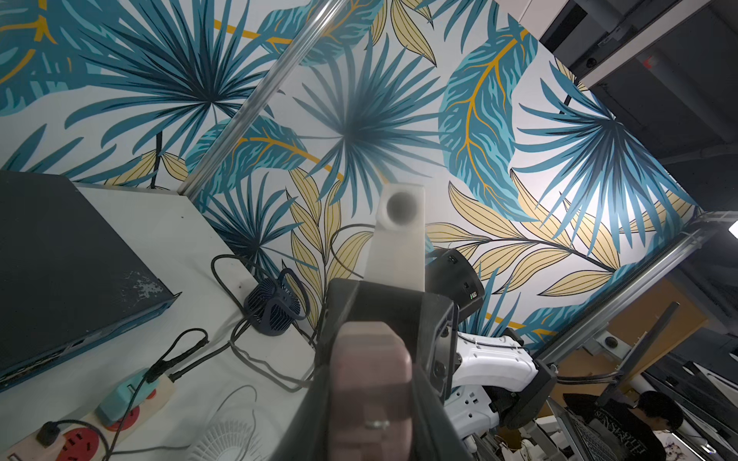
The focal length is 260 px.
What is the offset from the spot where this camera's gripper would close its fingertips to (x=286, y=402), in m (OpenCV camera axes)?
(-0.170, 0.286, 0.442)

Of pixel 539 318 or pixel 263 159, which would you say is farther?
pixel 263 159

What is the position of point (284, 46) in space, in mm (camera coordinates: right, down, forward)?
(-231, -472, 711)

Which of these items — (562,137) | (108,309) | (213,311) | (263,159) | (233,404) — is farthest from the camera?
(263,159)

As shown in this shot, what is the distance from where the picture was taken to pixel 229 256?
0.728 m

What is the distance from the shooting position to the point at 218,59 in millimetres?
598

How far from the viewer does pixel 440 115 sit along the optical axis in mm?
680

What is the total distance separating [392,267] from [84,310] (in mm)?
440

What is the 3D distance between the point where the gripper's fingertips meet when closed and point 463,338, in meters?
0.316

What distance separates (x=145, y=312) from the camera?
0.418m

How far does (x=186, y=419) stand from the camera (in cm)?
38.7

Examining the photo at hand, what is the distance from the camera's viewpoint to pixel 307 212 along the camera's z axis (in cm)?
76.0

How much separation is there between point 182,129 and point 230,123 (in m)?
0.134

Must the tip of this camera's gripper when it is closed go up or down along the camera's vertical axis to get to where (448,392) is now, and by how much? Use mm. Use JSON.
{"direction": "down", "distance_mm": 47}

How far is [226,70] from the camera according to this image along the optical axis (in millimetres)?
632

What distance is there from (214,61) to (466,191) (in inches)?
26.57

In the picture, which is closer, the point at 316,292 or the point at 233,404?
the point at 233,404

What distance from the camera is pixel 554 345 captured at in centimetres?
66.5

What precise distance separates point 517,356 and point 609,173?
533 millimetres

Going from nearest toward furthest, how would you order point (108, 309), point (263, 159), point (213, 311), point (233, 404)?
point (108, 309), point (233, 404), point (213, 311), point (263, 159)

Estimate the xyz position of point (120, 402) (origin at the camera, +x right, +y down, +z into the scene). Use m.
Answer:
(-0.275, 0.180, 0.286)

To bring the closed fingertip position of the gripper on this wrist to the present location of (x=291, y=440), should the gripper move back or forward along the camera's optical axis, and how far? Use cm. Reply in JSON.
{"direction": "back", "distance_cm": 3.3}

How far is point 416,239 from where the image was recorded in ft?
0.606

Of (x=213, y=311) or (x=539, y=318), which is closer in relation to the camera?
(x=213, y=311)

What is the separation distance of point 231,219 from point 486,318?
2.601 ft

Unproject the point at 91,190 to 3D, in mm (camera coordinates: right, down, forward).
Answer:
(-580, -76, 540)

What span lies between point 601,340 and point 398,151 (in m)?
0.687
